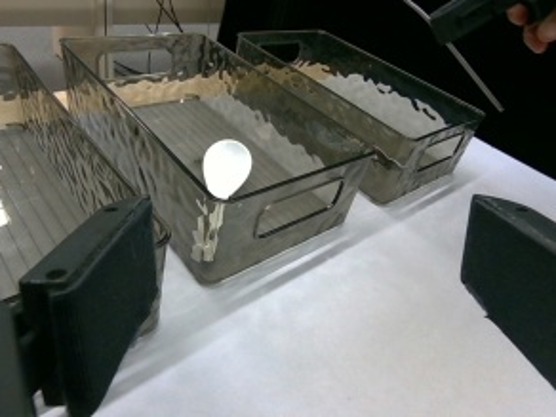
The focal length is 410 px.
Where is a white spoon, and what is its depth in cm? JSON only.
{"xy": [225, 160], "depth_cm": 36.7}
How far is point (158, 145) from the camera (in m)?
0.271
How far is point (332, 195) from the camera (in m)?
0.362
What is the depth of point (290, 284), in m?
0.296
